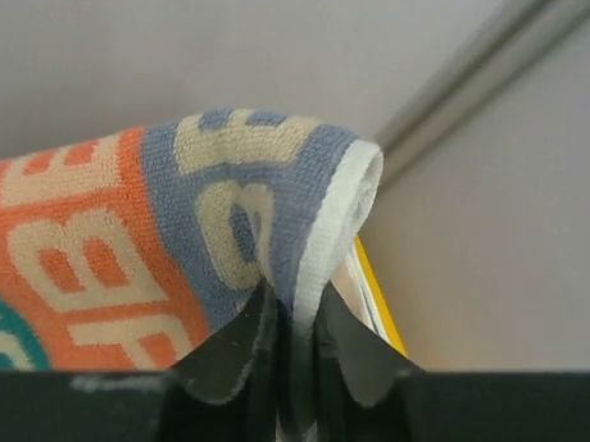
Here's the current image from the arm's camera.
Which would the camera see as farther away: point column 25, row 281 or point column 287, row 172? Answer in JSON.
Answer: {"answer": "point column 25, row 281"}
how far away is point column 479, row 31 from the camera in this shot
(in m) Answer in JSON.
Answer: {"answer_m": 0.296}
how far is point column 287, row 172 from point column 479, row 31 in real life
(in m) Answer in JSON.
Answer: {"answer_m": 0.225}
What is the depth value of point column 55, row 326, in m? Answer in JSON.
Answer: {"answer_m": 0.177}
